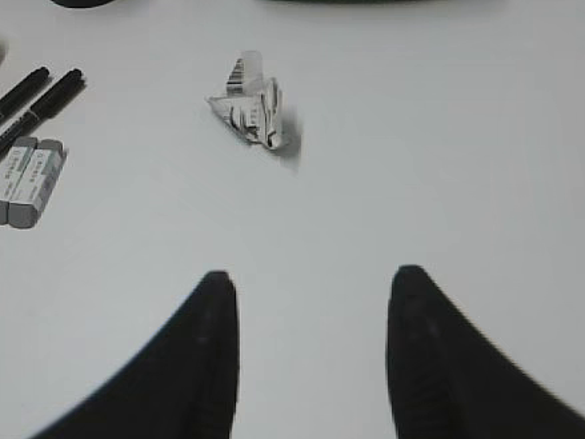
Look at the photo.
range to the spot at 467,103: 43 cm
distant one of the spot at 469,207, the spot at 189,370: the spot at 469,207
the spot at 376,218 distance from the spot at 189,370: 30 cm
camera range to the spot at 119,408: 8 cm
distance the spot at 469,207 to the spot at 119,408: 33 cm
